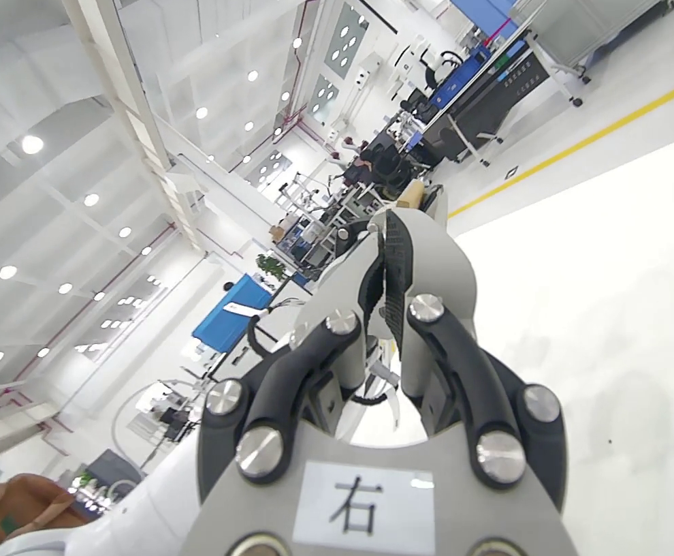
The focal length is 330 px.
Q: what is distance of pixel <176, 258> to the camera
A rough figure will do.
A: approximately 20 feet
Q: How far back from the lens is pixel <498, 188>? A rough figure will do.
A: approximately 8 feet
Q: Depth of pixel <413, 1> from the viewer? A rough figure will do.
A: approximately 14 feet
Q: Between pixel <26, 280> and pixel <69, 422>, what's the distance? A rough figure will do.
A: approximately 8 feet
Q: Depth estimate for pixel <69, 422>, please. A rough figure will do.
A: approximately 18 feet
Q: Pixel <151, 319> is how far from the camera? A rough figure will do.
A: approximately 19 feet
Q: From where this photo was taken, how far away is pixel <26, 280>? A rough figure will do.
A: approximately 14 feet
